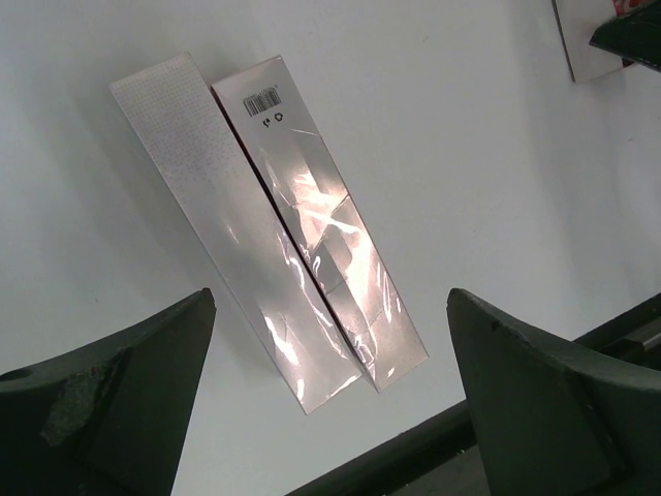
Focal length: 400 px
For this image, determine the depth of pixel (357, 60).
Answer: Around 28.3 centimeters
Determine the additional camera distance of pixel (226, 246) over pixel (190, 306).
Answer: Around 7.9 centimeters
If I'm looking through this camera, how far away is pixel (225, 373)?
Answer: Around 26.9 centimeters
Check whether the distance from the camera to pixel (140, 332) is below 7 centimeters.
Answer: No
Depth check: which is nearer the camera, pixel (551, 331) or pixel (148, 286)?
Answer: Pixel (148, 286)
